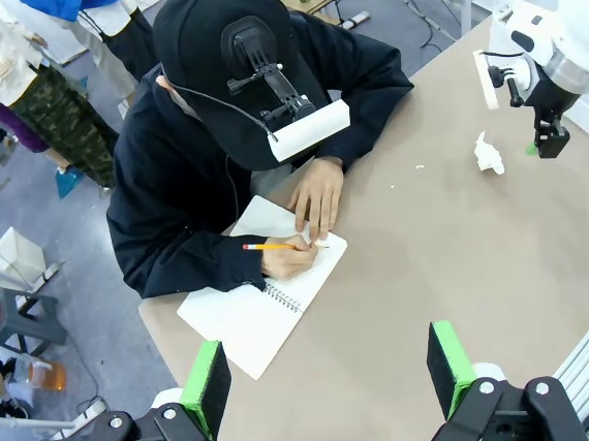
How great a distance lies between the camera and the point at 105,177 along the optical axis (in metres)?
1.92

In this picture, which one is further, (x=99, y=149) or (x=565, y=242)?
(x=99, y=149)

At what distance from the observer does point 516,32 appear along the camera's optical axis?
0.34 metres

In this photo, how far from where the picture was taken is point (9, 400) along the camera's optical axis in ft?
5.42

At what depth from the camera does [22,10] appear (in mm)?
2332

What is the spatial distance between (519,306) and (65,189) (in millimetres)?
2642

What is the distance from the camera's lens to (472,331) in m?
0.53

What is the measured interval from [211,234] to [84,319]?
1.63m

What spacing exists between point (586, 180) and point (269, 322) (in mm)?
652

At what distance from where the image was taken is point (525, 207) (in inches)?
22.63

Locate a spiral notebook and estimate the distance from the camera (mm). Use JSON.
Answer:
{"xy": [256, 310], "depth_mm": 637}

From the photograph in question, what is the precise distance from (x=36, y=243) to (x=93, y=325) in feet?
2.99

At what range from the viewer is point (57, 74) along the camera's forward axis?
148.2 centimetres

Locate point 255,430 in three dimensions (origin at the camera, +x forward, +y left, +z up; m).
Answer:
(0.555, 0.064, -0.349)

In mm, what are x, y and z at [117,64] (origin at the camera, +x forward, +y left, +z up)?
(1680, 918, 815)

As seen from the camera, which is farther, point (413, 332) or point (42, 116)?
point (42, 116)

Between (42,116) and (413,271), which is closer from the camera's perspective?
(413,271)

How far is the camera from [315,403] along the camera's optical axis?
1.802 ft
